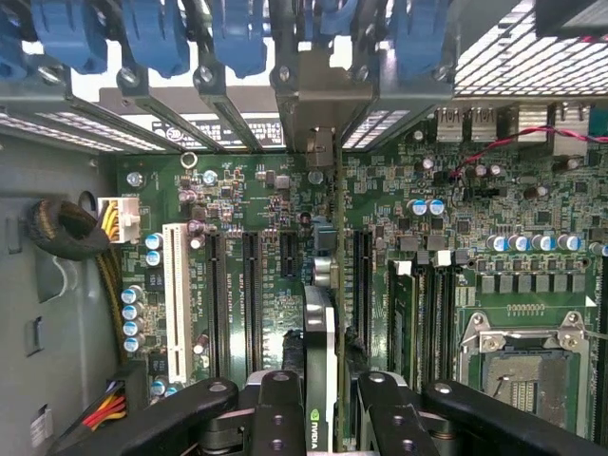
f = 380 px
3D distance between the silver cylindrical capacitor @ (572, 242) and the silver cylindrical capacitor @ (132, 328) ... 24.7 cm
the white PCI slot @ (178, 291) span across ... 1.3 cm
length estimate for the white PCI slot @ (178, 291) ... 8.6 cm
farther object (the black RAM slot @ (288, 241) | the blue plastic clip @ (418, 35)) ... the black RAM slot
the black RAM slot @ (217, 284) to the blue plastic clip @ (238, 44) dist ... 14.8 cm
